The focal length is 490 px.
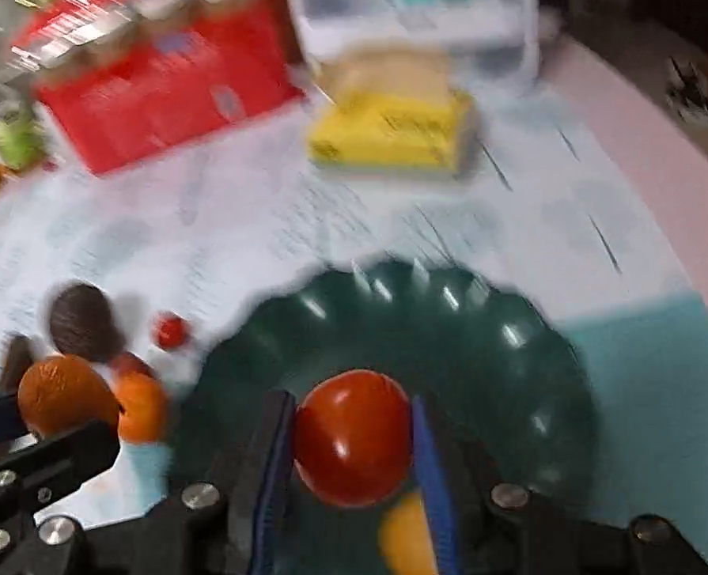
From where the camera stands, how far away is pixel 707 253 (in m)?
0.30

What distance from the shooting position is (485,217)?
37.0cm

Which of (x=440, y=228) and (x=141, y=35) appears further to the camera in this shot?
(x=141, y=35)

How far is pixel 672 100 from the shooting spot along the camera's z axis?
1628mm

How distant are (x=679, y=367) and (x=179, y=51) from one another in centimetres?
53.4

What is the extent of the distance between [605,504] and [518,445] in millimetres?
60

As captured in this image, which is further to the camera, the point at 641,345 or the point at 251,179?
the point at 251,179

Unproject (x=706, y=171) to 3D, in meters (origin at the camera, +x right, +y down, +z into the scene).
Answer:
(0.331, -0.107, 0.356)

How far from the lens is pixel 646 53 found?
1955mm

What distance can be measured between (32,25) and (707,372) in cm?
71.0

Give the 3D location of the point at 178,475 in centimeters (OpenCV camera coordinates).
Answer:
(-10.0, 10.7, 24.8)

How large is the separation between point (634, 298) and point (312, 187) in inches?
11.49

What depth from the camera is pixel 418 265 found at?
0.31 m

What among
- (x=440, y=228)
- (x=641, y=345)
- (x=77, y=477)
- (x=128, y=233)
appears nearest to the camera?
(x=77, y=477)

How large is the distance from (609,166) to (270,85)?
38.0cm

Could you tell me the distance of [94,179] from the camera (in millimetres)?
559

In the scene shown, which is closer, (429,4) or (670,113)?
(429,4)

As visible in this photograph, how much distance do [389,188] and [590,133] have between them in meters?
0.21

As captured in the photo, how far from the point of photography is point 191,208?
46.0 cm

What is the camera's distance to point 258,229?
0.41 meters

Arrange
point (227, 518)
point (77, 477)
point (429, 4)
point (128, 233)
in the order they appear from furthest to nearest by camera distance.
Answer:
point (128, 233) > point (429, 4) > point (77, 477) > point (227, 518)

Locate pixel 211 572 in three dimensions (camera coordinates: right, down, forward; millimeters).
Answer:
(-23, 46, 66)

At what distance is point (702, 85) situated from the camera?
1.59 m
